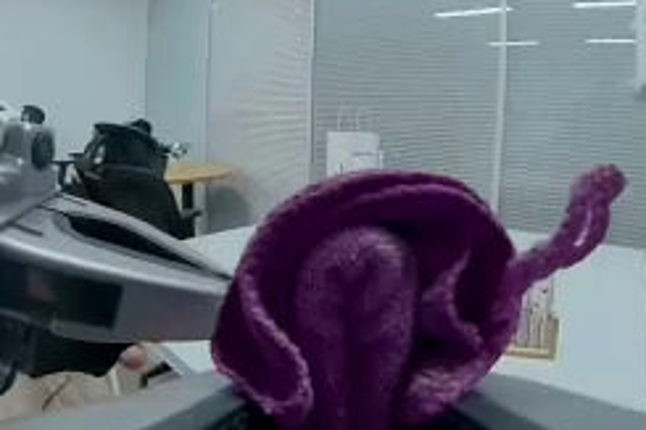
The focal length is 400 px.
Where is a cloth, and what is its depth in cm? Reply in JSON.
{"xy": [375, 294], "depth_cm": 8.1}
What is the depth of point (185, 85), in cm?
318.4
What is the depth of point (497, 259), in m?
0.083
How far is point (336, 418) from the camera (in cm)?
8.0
